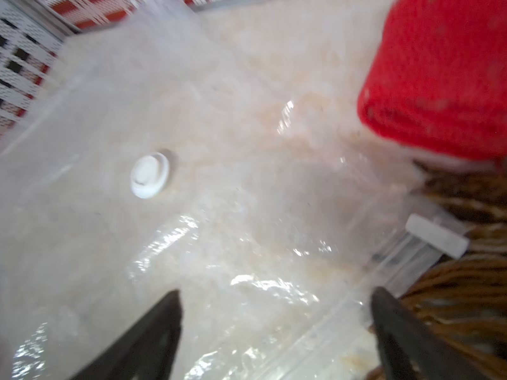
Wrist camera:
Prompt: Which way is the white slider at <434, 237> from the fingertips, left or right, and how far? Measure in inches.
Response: Just about 4.3 in right.

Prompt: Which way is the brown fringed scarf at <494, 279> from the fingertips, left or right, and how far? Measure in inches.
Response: Just about 4.9 in right.

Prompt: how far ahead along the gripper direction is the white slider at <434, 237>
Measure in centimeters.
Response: 5.3 cm or so.

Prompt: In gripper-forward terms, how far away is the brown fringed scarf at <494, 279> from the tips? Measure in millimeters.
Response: The brown fringed scarf at <494, 279>: 24 mm.

